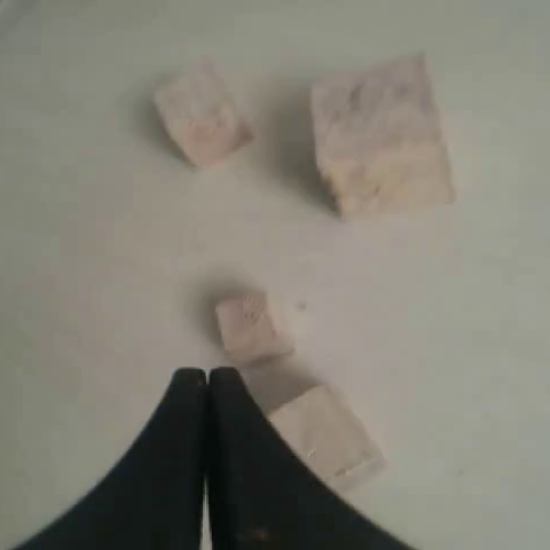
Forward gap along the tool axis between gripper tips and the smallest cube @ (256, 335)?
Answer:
233 mm.
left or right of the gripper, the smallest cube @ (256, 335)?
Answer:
Right.
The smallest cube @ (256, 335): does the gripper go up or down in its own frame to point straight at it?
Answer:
Down.
